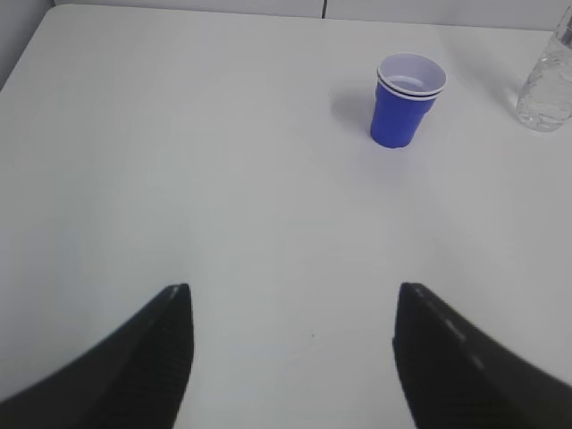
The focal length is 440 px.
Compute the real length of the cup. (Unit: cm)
10.5 centimeters
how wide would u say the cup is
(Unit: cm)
6.1 centimeters
